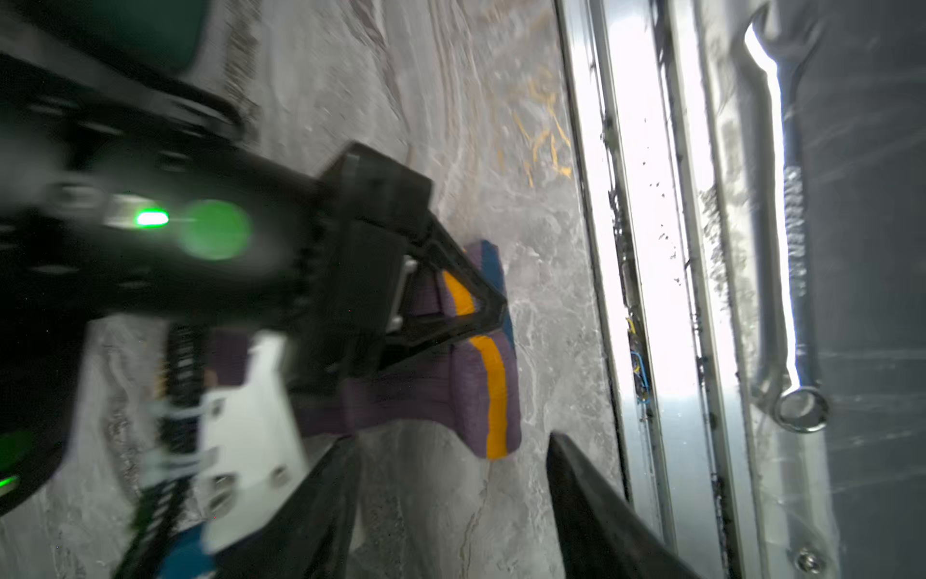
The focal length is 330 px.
Prompt: Imagine someone sliding the wrench at (782, 226) over to the purple sock at (470, 391). Right or left, in the image?
Response: left

Prompt: From the wrench at (782, 226), which vertical direction in the image leads to the purple sock at (470, 391)? Say up or down.
Response: down

Prompt: Does a 100 mm forward stroke of the gripper leave the fingertips short of the wrench at (782, 226)? Write 1 for yes and 0 for no.
Response: 0

